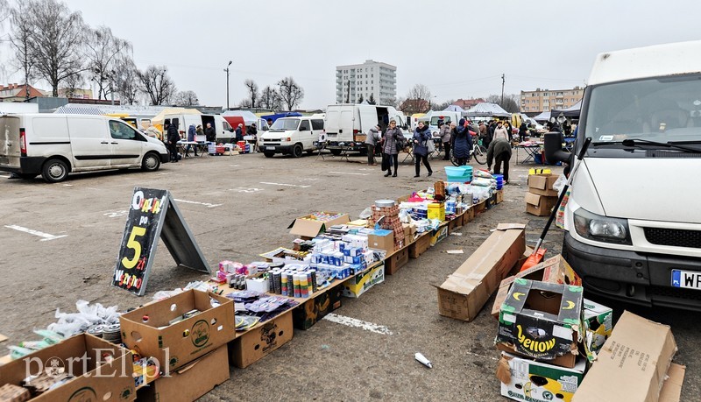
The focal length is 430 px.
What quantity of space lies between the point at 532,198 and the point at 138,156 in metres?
12.9

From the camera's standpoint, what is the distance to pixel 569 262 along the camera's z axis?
12.6ft

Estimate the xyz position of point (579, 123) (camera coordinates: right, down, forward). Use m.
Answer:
(2.47, -0.84, 4.68)

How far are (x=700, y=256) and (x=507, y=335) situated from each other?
1589 mm

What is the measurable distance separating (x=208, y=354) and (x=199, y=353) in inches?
3.9

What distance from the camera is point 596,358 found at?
2.77 meters

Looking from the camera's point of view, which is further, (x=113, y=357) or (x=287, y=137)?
(x=287, y=137)

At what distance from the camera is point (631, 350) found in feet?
9.39

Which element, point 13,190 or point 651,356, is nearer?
point 651,356

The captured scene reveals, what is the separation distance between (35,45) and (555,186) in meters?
51.2

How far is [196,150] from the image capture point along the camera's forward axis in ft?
79.2

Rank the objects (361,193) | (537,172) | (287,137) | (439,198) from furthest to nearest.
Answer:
(287,137) → (361,193) → (537,172) → (439,198)

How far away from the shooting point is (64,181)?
1316 centimetres

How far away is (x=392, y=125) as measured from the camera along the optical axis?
13.3m

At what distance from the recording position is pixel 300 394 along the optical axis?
294cm

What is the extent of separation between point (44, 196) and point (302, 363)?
1041 cm

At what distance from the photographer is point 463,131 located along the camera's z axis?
12.7m

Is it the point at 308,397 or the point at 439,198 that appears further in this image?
the point at 439,198

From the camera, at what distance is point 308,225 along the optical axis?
5.73 metres

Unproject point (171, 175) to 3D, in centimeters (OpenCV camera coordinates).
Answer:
(-611, -87, 1480)

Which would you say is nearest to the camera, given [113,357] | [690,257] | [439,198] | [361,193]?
[113,357]

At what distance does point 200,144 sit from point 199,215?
15416mm

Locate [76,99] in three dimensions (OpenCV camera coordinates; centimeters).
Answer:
(-3882, -1441, 6150)
